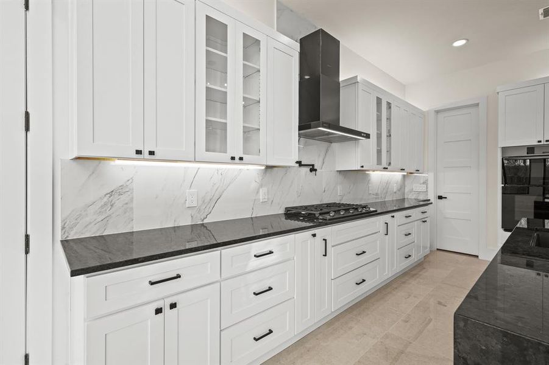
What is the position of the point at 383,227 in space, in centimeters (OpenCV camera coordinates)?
(123, 51, 304)

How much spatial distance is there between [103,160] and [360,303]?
263cm

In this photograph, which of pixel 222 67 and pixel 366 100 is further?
pixel 366 100

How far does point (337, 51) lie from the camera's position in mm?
3057

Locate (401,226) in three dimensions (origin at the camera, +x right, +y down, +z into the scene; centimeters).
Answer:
(160, 56, 341)

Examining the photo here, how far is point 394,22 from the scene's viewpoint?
3.15 m

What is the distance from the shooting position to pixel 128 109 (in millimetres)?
1537

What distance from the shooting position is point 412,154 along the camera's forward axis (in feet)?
14.6

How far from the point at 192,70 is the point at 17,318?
1.75m

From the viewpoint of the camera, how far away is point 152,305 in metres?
1.29

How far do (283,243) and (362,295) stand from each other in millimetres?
1473

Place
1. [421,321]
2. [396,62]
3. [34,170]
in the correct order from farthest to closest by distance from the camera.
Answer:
1. [396,62]
2. [421,321]
3. [34,170]

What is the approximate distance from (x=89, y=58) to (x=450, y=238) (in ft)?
18.1

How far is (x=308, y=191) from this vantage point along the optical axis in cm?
308

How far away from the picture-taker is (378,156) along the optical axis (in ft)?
11.9

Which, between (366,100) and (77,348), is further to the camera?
(366,100)

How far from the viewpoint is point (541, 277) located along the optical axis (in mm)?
819

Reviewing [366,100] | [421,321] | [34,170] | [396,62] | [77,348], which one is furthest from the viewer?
[396,62]

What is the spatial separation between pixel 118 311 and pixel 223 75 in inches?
63.3

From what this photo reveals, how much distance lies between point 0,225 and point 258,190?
5.69ft

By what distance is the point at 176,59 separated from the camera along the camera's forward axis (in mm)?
1713

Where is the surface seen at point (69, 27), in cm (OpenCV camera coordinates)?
(-111, -84, 146)

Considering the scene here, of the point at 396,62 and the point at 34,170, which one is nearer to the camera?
the point at 34,170
